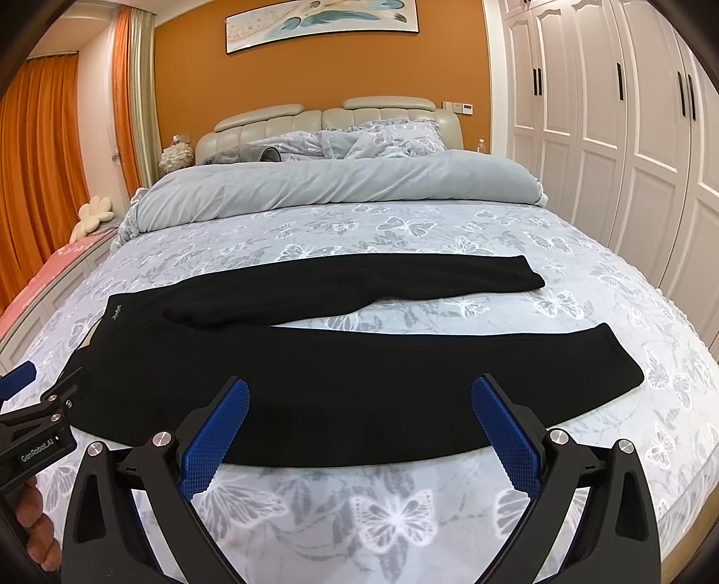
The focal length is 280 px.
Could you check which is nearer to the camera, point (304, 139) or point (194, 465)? The nearer one is point (194, 465).
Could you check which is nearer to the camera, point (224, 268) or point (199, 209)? The nearer one is point (224, 268).
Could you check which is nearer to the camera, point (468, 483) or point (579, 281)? The nearer one is point (468, 483).
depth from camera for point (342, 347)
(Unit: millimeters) The camera is 334 millimetres from point (342, 347).
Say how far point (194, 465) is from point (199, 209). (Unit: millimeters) Best guess: 1107 millimetres.
